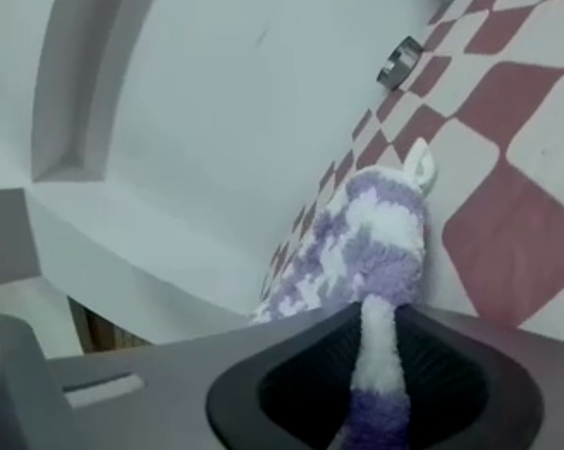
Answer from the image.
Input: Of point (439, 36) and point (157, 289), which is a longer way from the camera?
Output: Point (157, 289)
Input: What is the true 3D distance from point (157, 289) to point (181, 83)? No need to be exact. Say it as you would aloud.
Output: Fifty-two centimetres
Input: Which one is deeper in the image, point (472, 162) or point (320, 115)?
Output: Point (320, 115)
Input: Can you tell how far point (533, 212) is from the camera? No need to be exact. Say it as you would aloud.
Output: Eight centimetres
